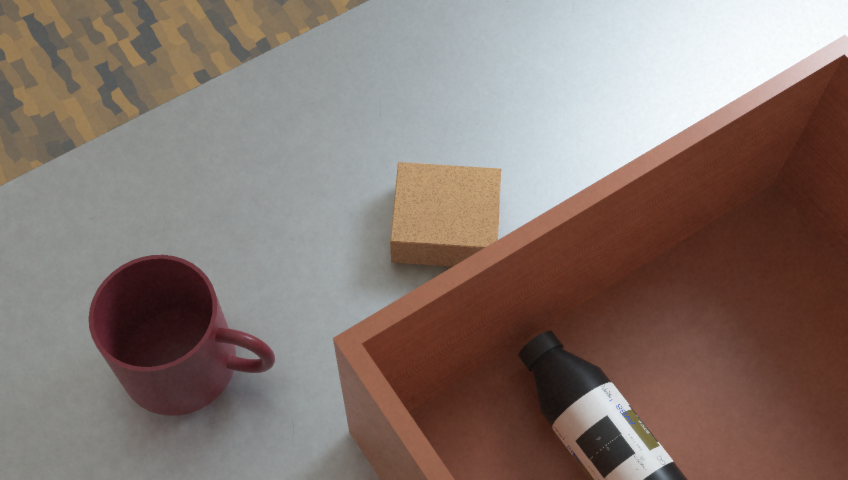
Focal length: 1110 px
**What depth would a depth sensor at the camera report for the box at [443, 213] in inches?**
About 32.8 in.

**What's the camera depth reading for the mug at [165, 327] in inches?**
About 32.4 in.

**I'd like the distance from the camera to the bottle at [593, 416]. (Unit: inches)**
About 29.1 in.

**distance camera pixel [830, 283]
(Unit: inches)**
About 33.2 in.

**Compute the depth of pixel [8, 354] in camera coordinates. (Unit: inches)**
About 32.1 in.

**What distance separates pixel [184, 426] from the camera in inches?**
About 31.1 in.

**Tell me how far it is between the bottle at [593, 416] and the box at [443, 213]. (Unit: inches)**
About 7.6 in.

